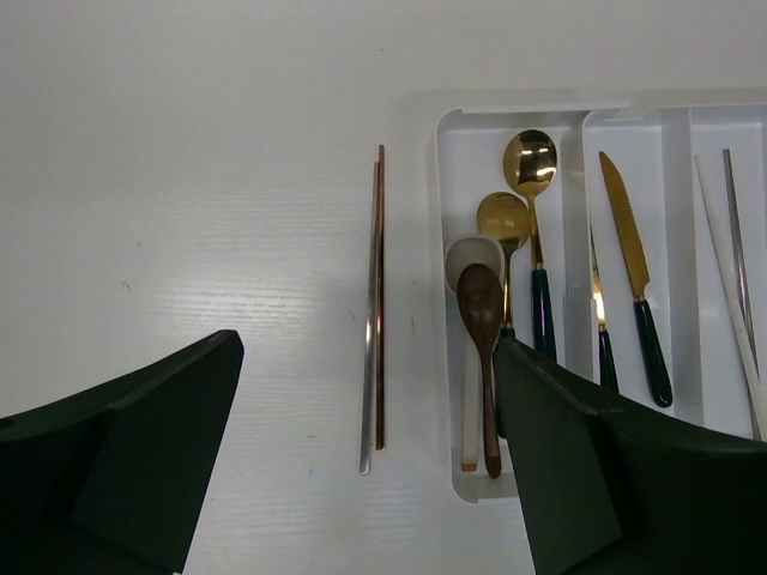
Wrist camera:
- Determine the axial distance between the fingertips and the knife at (659, 382). Give it in millimetres.
- 88 millimetres
- What lateral correction lines the TCP up with the knife at (659, 382) (millimetres)?
- right by 210 millimetres
- How far is the chopstick at (738, 322) in front of your fingers, counting only the gripper's forward direction (millimetres)?
- 129 millimetres
- how far from the white tray at (651, 140) are the gripper tips right now
Give it in millimetres.
- 324 millimetres
- So is the brown spoon at (481, 296) left of the fingers, or right of them?
- right
- What is the forward (approach-axis) distance from the jaw tips to the brown spoon at (481, 296) (millimetres)?
- 121 millimetres
- how far sideways is the chopstick at (738, 322) from the tool tip
Give it in millimetres.
- right by 278 millimetres
